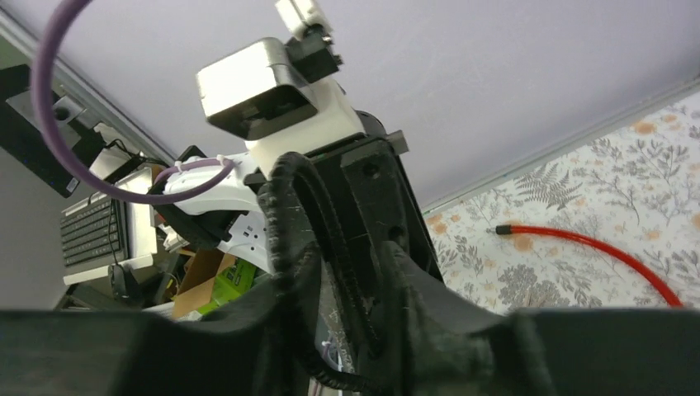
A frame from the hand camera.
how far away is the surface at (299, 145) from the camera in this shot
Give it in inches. Maybe 7.3 in.
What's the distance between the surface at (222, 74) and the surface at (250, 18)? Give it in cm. It's about 52.8 cm.
